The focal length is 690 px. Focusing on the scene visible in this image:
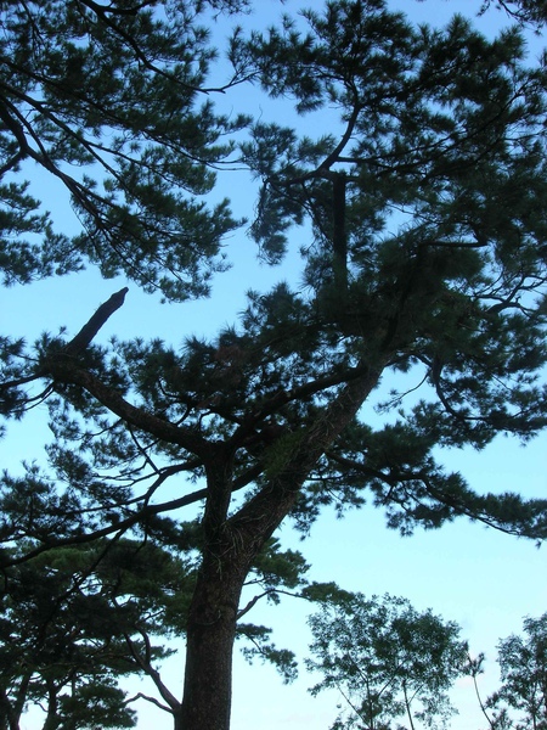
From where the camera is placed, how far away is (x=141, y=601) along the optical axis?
28.2 ft

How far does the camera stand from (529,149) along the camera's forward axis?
3896mm

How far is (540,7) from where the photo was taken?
3498 millimetres

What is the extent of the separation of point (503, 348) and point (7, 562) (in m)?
3.52

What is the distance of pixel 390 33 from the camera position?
3881 mm

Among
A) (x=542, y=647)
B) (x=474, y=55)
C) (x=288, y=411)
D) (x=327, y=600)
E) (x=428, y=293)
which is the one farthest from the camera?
(x=327, y=600)

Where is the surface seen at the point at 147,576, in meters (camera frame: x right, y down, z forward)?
(-0.86, 1.45, 4.73)

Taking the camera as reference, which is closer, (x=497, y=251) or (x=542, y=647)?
(x=497, y=251)

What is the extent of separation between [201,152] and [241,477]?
7.08 ft

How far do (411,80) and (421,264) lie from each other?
4.99 feet

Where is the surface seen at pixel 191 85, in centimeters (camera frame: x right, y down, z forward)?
(-52, -175, 432)

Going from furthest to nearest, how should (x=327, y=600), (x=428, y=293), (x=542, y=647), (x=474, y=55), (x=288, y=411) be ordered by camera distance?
(x=327, y=600)
(x=542, y=647)
(x=288, y=411)
(x=474, y=55)
(x=428, y=293)

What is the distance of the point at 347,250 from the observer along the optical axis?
4246 millimetres

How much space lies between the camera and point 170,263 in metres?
4.92

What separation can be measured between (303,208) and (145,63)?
4.78 ft

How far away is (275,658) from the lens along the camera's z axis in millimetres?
9648

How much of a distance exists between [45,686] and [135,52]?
8.49 m

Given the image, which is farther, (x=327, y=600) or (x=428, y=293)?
(x=327, y=600)

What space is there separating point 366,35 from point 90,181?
6.94ft

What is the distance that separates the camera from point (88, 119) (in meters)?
4.41

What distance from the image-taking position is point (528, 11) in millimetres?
3576

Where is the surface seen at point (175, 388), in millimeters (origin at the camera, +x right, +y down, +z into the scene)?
(-585, 142, 4109)

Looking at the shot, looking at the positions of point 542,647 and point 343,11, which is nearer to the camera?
point 343,11
